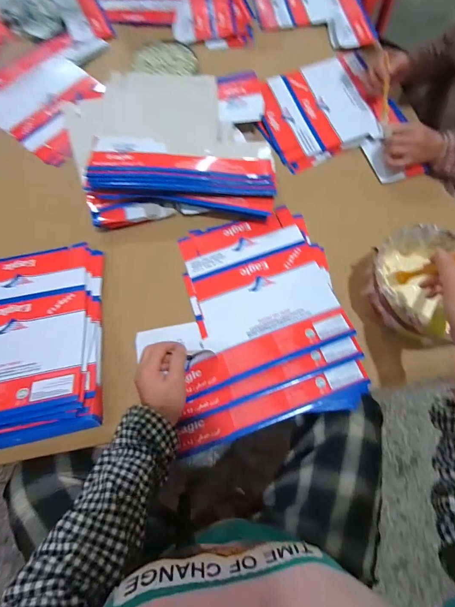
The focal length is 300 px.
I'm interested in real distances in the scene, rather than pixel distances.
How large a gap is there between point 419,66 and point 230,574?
100.5cm

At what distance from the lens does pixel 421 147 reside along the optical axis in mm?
605

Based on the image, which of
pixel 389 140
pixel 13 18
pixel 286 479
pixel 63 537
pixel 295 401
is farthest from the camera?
pixel 13 18

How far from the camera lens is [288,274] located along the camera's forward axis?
1.860ft

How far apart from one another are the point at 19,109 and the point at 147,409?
0.766 m

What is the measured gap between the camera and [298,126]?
0.660m

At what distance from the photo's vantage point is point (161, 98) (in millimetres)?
646

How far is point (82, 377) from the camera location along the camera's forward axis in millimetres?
494

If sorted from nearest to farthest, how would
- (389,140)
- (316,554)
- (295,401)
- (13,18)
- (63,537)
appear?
1. (316,554)
2. (63,537)
3. (295,401)
4. (389,140)
5. (13,18)

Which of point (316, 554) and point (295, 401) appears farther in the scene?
point (295, 401)

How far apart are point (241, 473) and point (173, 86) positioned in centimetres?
122.3

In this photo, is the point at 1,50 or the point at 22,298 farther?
the point at 1,50

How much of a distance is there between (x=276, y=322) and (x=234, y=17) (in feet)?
2.750

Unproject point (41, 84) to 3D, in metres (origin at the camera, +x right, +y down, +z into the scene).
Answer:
(-0.453, -0.538, 0.722)

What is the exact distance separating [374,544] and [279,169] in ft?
2.551

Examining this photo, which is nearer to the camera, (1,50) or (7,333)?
(7,333)

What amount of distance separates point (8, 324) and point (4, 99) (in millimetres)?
578

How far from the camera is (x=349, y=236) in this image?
778 mm

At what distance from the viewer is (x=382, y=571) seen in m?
1.073

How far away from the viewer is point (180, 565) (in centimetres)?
27.0

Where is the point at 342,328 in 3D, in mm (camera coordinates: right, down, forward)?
(199, 41, 518)

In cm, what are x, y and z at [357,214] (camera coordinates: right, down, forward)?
(33.5, -23.0, 74.6)

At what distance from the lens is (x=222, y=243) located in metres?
0.596
